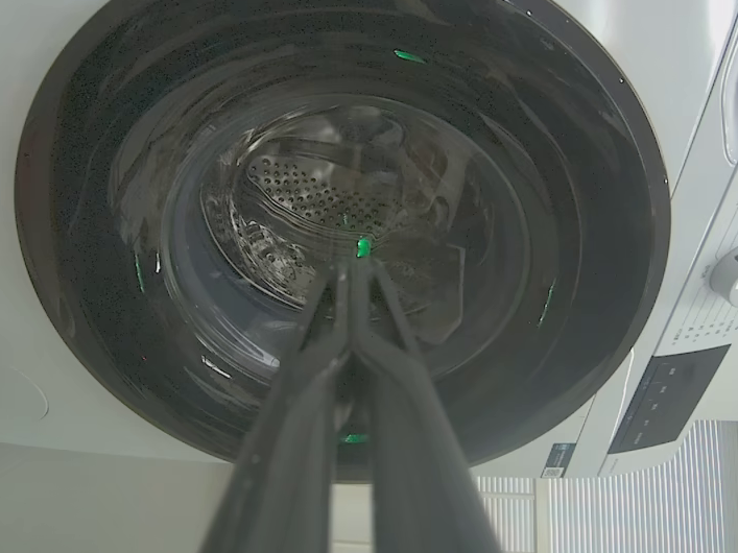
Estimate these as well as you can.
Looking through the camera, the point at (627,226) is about 36.8 cm away.
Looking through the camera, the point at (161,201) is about 41.7 cm away.
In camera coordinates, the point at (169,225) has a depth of 43.8 cm.
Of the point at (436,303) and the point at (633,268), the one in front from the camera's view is the point at (633,268).
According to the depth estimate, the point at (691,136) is 36.7 cm from the camera.
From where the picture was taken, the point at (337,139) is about 41.1 cm away.
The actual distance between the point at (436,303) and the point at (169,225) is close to 25.3 cm.
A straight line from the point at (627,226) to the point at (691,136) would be 8.3 cm long.
